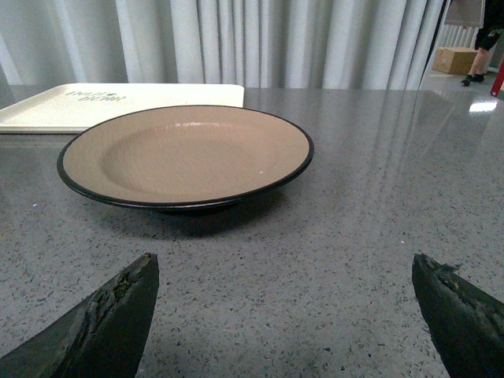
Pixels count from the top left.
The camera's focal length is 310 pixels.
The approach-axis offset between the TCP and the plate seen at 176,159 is 223 mm.
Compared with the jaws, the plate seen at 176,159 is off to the left.
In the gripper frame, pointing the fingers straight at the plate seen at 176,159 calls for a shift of 88 mm left and 63 mm down.
